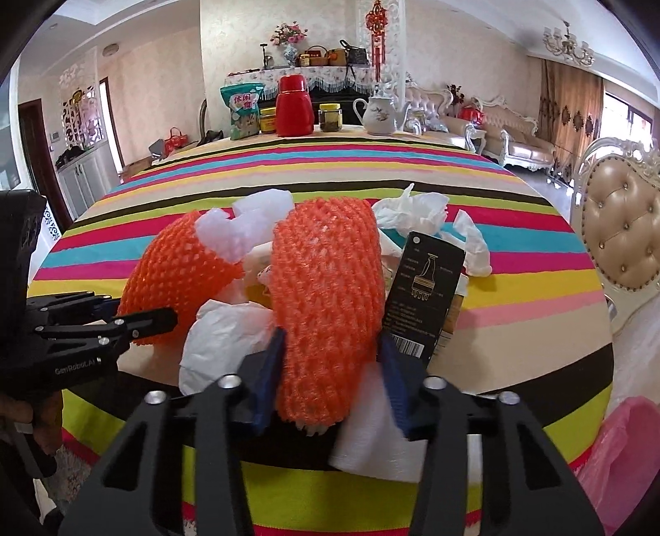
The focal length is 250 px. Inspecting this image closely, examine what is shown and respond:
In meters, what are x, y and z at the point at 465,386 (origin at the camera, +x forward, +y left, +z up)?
(0.155, -0.098, -0.084)

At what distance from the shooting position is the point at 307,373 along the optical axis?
0.106 metres

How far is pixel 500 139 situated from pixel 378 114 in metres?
3.316

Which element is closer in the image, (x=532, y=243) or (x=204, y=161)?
(x=532, y=243)

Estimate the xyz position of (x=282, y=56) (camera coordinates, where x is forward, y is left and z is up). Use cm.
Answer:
(195.0, 53.3, 232.0)

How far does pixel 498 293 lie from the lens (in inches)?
8.77

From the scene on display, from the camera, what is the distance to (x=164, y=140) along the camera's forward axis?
3074 millimetres

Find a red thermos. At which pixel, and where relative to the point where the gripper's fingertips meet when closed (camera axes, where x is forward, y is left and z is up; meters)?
(294, 107), offset (0.606, 0.131, 0.602)

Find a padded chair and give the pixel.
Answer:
(623, 239)

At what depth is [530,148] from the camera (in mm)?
2909

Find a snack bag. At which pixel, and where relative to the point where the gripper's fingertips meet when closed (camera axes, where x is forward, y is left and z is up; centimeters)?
(243, 111), offset (67.1, 34.3, 65.9)

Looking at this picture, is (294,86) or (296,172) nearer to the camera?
(296,172)

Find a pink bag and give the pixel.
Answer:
(627, 462)

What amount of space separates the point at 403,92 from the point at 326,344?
258.6 centimetres

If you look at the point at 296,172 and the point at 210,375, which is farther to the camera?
the point at 296,172

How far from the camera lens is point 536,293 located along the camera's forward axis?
21.9 cm

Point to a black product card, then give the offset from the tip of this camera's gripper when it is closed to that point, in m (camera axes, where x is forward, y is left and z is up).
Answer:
[425, 297], offset (0.015, -0.054, 0.022)

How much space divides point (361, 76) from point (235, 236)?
115.46 inches

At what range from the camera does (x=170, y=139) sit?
3002mm

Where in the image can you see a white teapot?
(382, 114)

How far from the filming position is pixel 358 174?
474 mm

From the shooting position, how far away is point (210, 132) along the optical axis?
2146mm

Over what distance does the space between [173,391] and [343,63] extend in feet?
9.884
